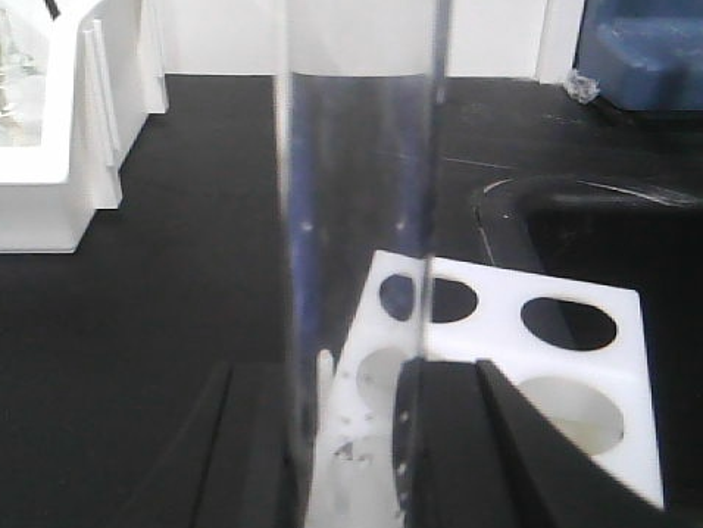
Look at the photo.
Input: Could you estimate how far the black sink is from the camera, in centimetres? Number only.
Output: 46.1
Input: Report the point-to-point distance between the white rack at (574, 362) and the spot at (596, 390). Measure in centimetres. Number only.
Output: 0.9
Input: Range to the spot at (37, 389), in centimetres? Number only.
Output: 29.7
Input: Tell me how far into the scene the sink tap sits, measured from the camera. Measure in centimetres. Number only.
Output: Sink tap not visible.
